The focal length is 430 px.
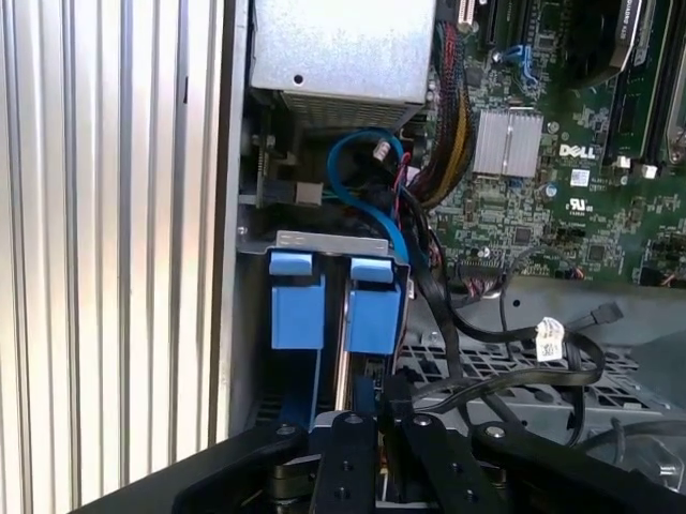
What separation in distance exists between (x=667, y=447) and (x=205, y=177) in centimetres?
31.7

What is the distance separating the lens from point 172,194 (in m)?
0.315

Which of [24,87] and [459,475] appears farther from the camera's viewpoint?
[24,87]

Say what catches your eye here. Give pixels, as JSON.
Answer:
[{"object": "black wire", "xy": [394, 392]}]

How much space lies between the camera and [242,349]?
0.203 metres

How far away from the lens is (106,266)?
32.1cm

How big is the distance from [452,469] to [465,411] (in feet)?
0.536

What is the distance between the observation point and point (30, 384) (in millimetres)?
335

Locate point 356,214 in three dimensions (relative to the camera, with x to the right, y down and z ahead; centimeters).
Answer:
(0.7, -2.5, 22.5)

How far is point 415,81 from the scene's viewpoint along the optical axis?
0.149 m

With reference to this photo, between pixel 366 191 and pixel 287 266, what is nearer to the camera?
pixel 287 266

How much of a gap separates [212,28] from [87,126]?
115mm

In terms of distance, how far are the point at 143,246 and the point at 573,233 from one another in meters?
0.318

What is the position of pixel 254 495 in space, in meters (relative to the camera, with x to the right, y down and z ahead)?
(-0.021, 0.055, 0.100)

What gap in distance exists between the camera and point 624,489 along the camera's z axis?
8.0 centimetres

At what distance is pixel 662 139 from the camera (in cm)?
29.5

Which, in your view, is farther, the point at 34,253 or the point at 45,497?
the point at 45,497

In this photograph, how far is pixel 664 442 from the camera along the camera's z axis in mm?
197
